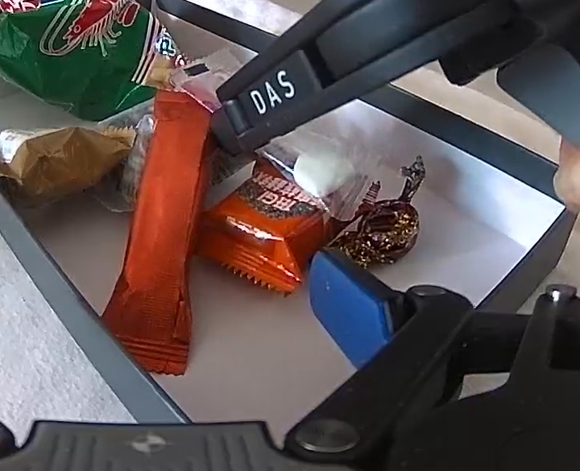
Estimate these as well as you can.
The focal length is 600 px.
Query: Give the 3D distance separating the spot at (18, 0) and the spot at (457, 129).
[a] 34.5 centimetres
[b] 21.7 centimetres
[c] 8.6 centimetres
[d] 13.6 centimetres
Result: [b]
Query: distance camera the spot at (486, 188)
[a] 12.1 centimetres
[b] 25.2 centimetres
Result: [b]
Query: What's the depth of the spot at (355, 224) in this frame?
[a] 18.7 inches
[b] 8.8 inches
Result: [b]
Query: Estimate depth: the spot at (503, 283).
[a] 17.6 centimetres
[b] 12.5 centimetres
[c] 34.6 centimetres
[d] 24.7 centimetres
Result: [a]
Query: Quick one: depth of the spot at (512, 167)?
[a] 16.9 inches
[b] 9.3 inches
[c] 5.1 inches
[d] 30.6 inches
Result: [b]
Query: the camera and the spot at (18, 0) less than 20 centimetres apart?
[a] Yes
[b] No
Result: [b]
